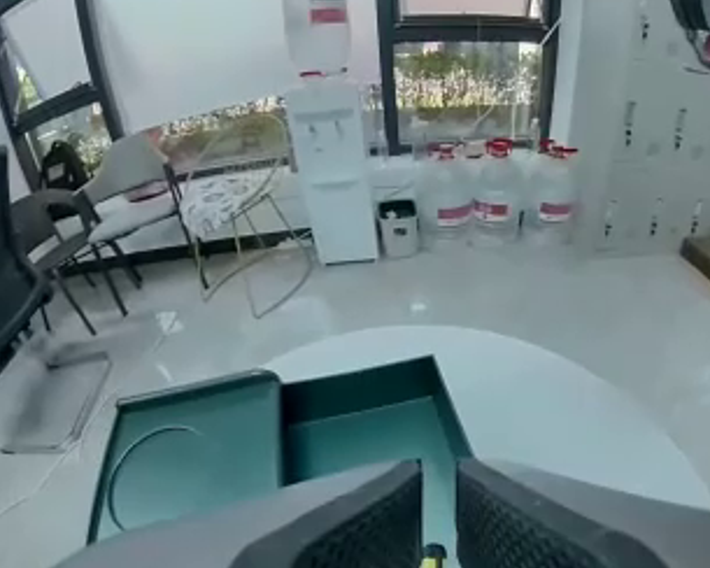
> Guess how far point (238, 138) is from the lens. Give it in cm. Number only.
261.2
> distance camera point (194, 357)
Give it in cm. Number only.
171.7
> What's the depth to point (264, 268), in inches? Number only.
89.8
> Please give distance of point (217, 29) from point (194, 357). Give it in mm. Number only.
2115
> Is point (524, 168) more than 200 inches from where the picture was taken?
nope
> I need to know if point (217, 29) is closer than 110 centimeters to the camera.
nope
